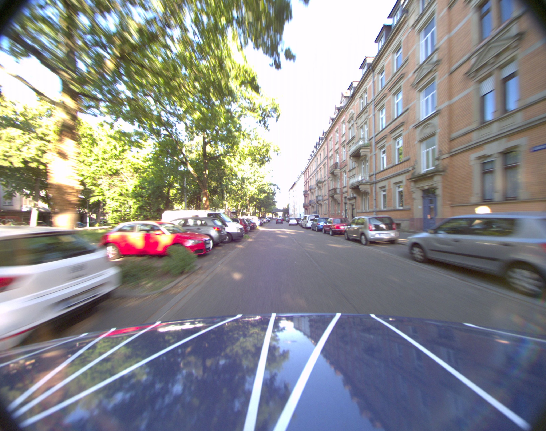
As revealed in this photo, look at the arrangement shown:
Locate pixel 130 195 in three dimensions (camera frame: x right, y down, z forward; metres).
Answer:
(-16.32, -2.52, 21.87)

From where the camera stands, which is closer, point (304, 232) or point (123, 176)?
point (304, 232)

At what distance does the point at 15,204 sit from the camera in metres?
33.9

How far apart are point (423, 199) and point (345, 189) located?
14.2 meters

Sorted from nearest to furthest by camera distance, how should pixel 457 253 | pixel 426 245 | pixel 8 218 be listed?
pixel 457 253
pixel 426 245
pixel 8 218

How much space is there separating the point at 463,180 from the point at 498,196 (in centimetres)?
180

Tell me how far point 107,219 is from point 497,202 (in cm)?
3236

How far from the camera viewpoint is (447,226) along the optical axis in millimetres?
5025

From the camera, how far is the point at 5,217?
94.1 feet

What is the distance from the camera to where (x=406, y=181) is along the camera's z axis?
14.2 m

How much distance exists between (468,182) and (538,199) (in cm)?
279

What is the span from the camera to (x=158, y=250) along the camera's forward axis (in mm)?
6674

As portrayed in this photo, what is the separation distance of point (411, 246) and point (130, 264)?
26.4 ft

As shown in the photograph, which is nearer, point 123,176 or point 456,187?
point 456,187

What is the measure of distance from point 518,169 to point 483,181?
133cm

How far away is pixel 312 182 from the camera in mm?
50669

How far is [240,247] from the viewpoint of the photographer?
35.6 ft

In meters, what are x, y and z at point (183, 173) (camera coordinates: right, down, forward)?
(-8.36, -4.04, 17.73)

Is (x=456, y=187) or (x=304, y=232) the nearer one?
(x=456, y=187)

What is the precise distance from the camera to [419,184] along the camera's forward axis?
1261 centimetres

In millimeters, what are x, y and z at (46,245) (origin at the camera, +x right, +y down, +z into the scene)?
(-3012, 372, 2532)

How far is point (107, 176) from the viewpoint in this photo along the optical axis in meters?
21.6

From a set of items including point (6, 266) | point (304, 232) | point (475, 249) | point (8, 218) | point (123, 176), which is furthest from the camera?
point (8, 218)
